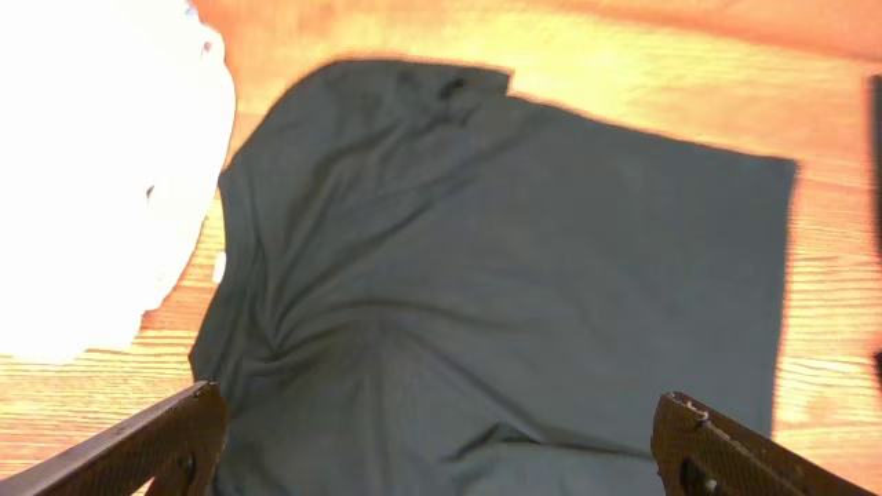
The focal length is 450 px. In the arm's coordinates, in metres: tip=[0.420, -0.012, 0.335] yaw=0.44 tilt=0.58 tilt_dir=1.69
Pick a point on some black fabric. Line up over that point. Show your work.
Black fabric: at (506, 256)
Going straight down, the gripper lands at: (368, 315)
Gap right in the image ≈ 0.138 m
Gap up in the image ≈ 0.060 m
Image right, in the arm's axes = (cos(yaw), sin(yaw)) = (cos(0.44), sin(0.44)) = (0.905, 0.426)
Image up, in the arm's axes = (-sin(yaw), cos(yaw)) = (-0.426, 0.905)
Move = gap right × image right + gap up × image up = 0.138 × (0.905, 0.426) + 0.060 × (-0.426, 0.905) = (0.099, 0.113) m
New position = tip + move = (0.420, -0.012) + (0.099, 0.113) = (0.519, 0.101) m
Distance to move = √(0.099² + 0.113²) = 0.150 m
Lined up to begin with (within 0.02 m)? 0.150 ≥ 0.02, so no
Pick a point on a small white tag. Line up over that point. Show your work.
Small white tag: at (222, 254)
Going straight down, the gripper lands at: (368, 315)
Gap right in the image ≈ -0.134 m
Gap up in the image ≈ 0.055 m
Image right, in the arm's axes = (cos(yaw), sin(yaw)) = (cos(0.44), sin(0.44)) = (0.905, 0.426)
Image up, in the arm's axes = (-sin(yaw), cos(yaw)) = (-0.426, 0.905)
Move = gap right × image right + gap up × image up = -0.134 × (0.905, 0.426) + 0.055 × (-0.426, 0.905) = (-0.145, -0.007) m
New position = tip + move = (0.420, -0.012) + (-0.145, -0.007) = (0.275, -0.019) m
Distance to move = √((-0.145)² + (-0.007)²) = 0.145 m
Lined up to begin with (within 0.02 m)? 0.145 ≥ 0.02, so no
